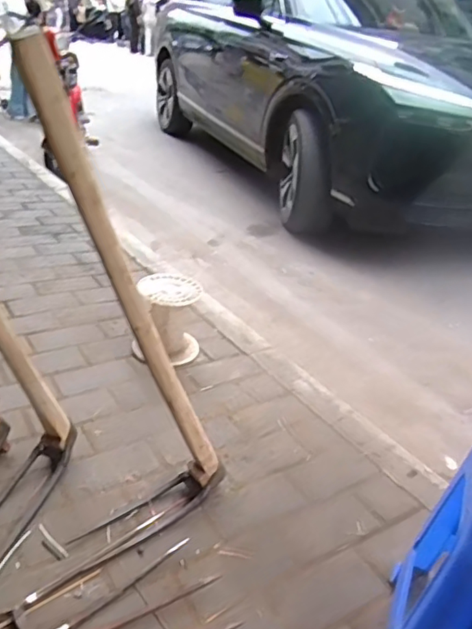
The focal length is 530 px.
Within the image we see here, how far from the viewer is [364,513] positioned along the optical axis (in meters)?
1.27

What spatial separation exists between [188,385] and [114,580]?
0.71 m

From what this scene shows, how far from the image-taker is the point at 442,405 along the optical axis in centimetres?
212.1

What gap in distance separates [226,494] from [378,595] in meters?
0.40

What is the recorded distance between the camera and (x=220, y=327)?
2.08 metres

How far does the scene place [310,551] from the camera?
1132mm

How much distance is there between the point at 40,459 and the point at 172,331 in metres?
0.67

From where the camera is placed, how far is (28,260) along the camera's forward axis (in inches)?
97.65

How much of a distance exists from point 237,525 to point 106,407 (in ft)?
1.80

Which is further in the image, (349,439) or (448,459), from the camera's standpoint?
(448,459)

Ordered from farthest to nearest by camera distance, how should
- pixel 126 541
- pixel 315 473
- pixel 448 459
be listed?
pixel 448 459
pixel 315 473
pixel 126 541

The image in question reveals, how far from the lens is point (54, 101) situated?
584mm

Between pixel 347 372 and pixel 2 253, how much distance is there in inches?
66.44

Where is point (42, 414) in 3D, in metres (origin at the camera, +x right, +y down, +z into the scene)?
(-0.428, 0.223, 1.158)

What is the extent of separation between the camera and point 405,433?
178.6 centimetres

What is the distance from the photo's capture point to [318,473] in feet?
4.60

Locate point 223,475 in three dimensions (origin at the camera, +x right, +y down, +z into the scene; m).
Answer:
(-0.031, 0.405, 1.318)

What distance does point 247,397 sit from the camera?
1.62m

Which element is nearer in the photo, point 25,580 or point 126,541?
point 25,580

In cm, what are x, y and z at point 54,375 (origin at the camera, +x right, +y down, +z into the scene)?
(-57.1, 19.2, 164.7)

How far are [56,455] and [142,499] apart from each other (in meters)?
0.25

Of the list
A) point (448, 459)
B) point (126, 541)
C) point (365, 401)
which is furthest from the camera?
point (365, 401)

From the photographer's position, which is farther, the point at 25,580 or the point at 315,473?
the point at 315,473
